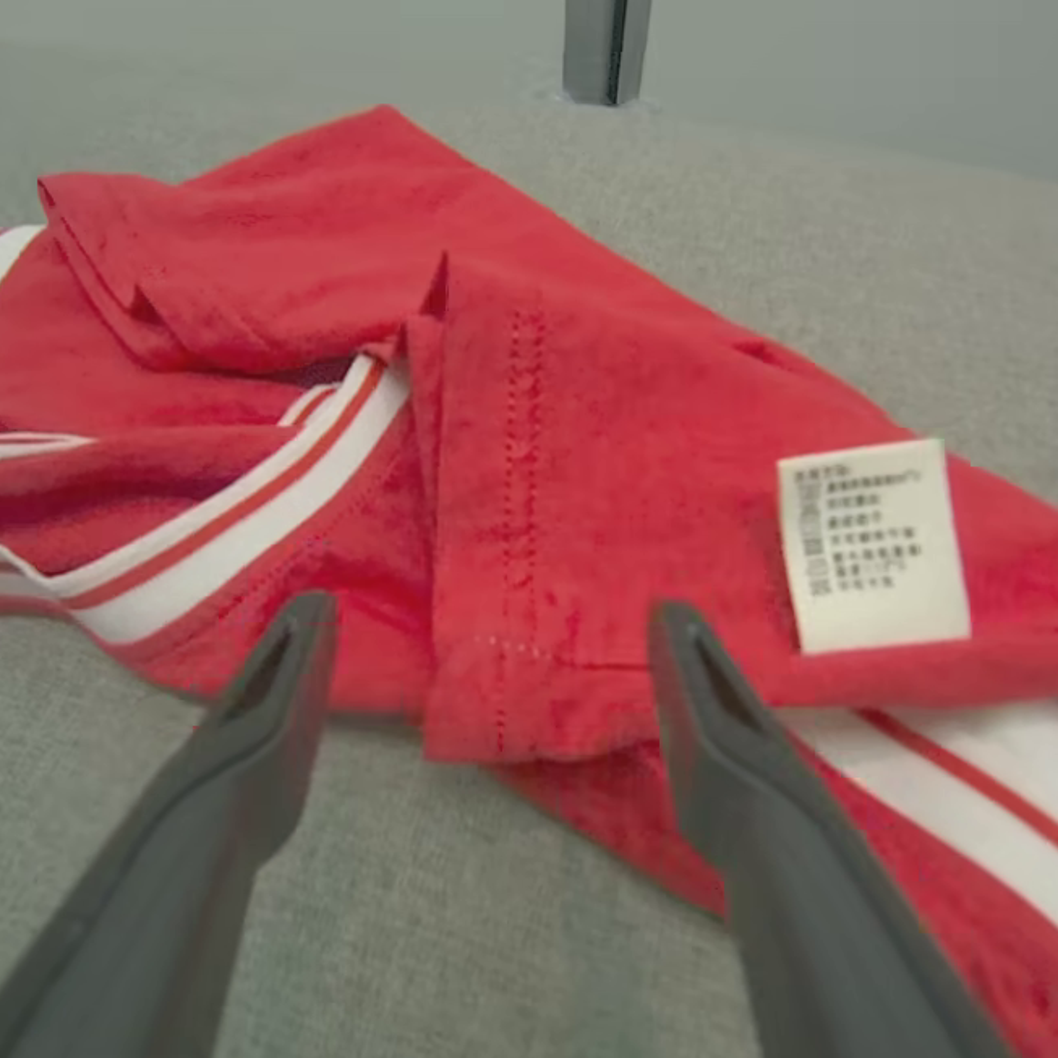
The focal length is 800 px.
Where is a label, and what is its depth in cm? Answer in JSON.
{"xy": [874, 543], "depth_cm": 12.3}
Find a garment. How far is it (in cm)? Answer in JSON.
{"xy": [376, 323], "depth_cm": 19.5}
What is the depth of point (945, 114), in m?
0.544
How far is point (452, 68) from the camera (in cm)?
63.7
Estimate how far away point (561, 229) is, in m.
0.236
